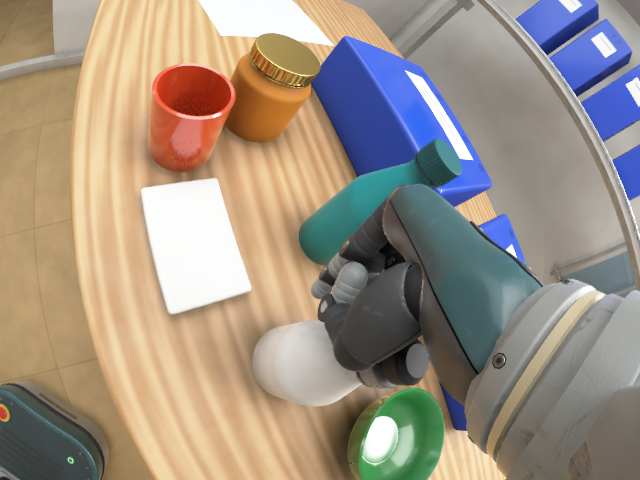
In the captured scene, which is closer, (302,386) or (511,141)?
(302,386)

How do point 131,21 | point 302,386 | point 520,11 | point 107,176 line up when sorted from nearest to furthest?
point 302,386 → point 107,176 → point 131,21 → point 520,11

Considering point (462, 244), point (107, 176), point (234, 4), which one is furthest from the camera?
point (234, 4)

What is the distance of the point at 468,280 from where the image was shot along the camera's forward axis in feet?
0.242

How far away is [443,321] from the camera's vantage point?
0.074 m

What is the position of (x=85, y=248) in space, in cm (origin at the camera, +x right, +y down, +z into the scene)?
(-20.4, 0.7, 19.0)

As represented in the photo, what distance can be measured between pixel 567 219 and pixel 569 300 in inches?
66.76

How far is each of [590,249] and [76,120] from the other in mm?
1930

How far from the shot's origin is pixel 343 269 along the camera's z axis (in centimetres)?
15.4

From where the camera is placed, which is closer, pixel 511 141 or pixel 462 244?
pixel 462 244

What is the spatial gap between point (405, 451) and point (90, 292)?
14.52 inches

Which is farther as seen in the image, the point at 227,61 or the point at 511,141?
the point at 511,141

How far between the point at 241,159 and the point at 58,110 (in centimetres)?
128.8

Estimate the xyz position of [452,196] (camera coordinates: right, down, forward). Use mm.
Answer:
(176, -58, 349)

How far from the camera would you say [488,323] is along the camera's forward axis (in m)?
0.064

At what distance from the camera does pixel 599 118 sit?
59.8 centimetres

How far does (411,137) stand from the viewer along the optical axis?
0.316 m

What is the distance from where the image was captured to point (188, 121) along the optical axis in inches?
7.71

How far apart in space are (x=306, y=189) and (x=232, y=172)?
9.3 centimetres

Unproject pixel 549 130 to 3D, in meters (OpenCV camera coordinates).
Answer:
(1.247, -0.595, 1.119)

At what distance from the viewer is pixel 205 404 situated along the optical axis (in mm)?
201

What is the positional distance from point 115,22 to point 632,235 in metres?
1.413

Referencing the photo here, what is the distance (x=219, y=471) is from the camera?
180 millimetres
